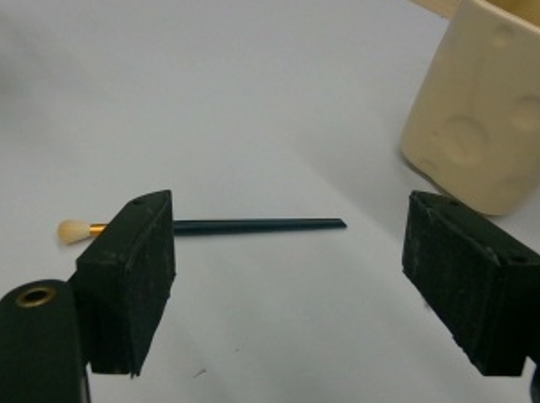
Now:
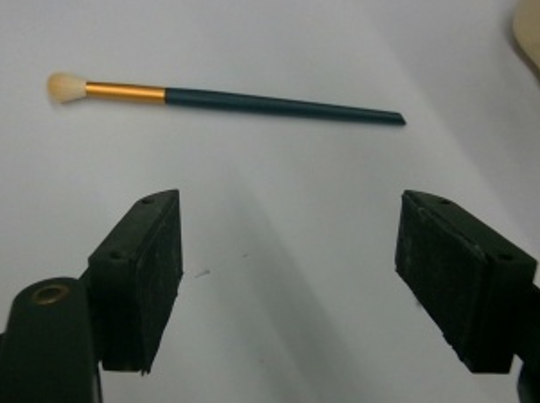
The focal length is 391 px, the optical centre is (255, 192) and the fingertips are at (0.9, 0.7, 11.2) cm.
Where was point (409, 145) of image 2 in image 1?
[354, 241]
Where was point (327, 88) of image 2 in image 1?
[281, 208]
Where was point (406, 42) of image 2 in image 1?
[333, 171]
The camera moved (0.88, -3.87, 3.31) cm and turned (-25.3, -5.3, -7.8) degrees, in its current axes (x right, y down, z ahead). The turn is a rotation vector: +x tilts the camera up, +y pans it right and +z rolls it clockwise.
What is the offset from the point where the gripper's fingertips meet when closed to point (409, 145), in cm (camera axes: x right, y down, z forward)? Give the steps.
Match in image 1: (354, 241)
Lens distortion: small
Corrected for the turn = (354, 241) rotated by (25.3, 5.3, 7.8) degrees = (403, 80)
Shift in y = 80 - 145 = -65 px
Pixels from centre = 80 - 192 = -112 px
Depth = (focal length × move down - pixels from centre × move ahead) / shift = (391 × (-3.87) - (-112) × 3.31) / (-65) = (-1513.17 - (-370.72)) / (-65) = -1142.45 / (-65) = 17.6 cm
Right of the camera = (x - centre x) × depth / focal length = (409 - 255) × 17.6 / 391 = 6.9 cm
Down from the camera = (y - centre y) × depth / focal length = (145 - 192) × 17.6 / 391 = -2.1 cm
From the fingertips = (right, down, depth) - fingertips = (6.9, -2.1, 17.6) - (0.9, 0.7, 11.2) = (6.0, -2.8, 6.4) cm
Between the fingers? no
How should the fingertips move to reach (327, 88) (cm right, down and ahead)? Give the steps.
Match in image 1: (281, 208)
Lens distortion: small
Corrected for the turn = (281, 208) rotated by (25.3, 5.3, 7.8) degrees = (332, 33)
Shift in y = 33 - 88 = -55 px
Pixels from centre = 33 - 192 = -159 px
Depth = (focal length × move down - pixels from centre × move ahead) / shift = (391 × (-3.87) - (-159) × 3.31) / (-55) = (-1513.17 - (-526.29)) / (-55) = -986.88 / (-55) = 17.9 cm
Right of the camera = (x - centre x) × depth / focal length = (327 - 255) × 17.9 / 391 = 3.3 cm
Down from the camera = (y - centre y) × depth / focal length = (88 - 192) × 17.9 / 391 = -4.8 cm
From the fingertips = (right, down, depth) - fingertips = (3.3, -4.8, 17.9) - (0.9, 0.7, 11.2) = (2.4, -5.5, 6.7) cm
Between the fingers? no
